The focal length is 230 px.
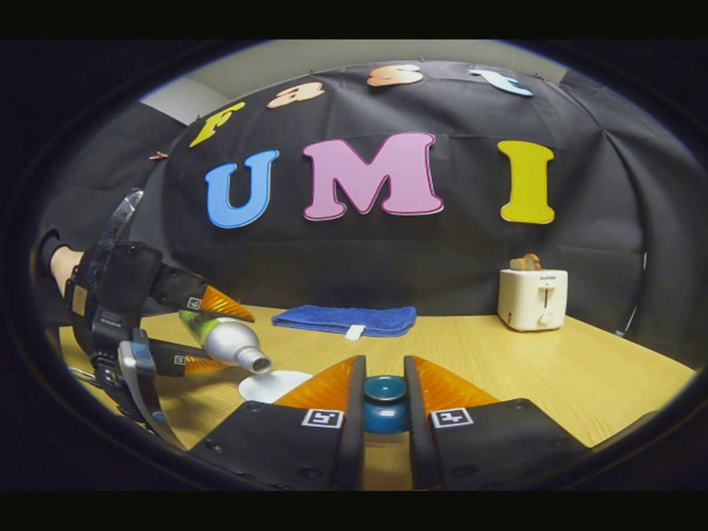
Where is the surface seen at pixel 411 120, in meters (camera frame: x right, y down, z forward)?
(0.138, -0.473, 0.475)

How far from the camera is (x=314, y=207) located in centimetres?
58.7

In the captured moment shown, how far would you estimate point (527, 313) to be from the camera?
0.33 metres

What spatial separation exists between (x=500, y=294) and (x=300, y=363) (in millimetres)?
504

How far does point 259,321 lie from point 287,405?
0.55 meters

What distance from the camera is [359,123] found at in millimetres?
511

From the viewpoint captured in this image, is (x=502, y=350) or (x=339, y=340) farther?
(x=339, y=340)

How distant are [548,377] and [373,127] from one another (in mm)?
727

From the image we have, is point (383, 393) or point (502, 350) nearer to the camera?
point (383, 393)

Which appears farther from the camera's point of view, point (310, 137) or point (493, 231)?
point (310, 137)

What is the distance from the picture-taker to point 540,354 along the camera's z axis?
0.23 metres

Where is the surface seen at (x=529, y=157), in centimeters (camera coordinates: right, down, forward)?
(47.7, -37.6, 39.2)

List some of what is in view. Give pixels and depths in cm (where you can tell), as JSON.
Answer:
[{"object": "cream toaster", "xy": [533, 297], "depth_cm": 33.0}, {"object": "folded blue towel", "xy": [345, 318], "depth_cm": 52.7}, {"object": "dark blue teacup lid", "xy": [385, 404], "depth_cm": 8.9}, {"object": "table", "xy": [574, 383]}]

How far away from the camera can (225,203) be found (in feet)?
2.08

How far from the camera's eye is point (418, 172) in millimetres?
501

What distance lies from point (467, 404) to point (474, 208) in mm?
540

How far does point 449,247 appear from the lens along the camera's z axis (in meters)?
0.52

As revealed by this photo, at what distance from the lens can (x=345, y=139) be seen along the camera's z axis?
52.9cm
